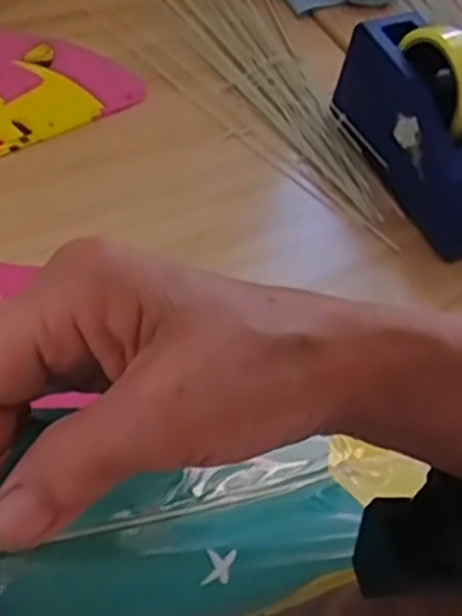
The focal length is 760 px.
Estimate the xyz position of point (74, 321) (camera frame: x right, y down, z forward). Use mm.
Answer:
(-41, 3, 199)

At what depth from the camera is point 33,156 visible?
0.654 meters

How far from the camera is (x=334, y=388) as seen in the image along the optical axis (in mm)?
209

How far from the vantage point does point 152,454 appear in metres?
0.193

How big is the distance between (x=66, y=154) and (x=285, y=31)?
0.283m

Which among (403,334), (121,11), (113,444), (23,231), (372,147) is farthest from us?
(121,11)

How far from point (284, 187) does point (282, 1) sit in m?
0.271

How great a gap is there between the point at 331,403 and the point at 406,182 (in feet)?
1.563

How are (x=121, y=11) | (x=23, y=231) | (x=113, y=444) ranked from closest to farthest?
(x=113, y=444), (x=23, y=231), (x=121, y=11)

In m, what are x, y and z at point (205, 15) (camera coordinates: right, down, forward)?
(-0.027, -0.302, 0.792)

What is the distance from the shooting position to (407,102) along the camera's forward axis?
623mm

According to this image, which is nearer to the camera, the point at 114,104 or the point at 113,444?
the point at 113,444

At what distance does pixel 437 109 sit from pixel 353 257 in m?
0.135

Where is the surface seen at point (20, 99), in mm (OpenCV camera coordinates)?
(-191, -189, 690)

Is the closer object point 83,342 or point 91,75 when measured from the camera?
point 83,342

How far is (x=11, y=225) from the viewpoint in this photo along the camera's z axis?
0.606 m

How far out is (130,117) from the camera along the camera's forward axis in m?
0.694

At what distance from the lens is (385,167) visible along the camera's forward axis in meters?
0.668

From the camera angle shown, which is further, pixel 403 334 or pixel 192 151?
pixel 192 151

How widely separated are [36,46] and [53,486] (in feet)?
2.057

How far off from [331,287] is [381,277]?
0.140 feet

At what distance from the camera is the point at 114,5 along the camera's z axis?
0.789 m

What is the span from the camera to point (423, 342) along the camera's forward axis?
218 millimetres
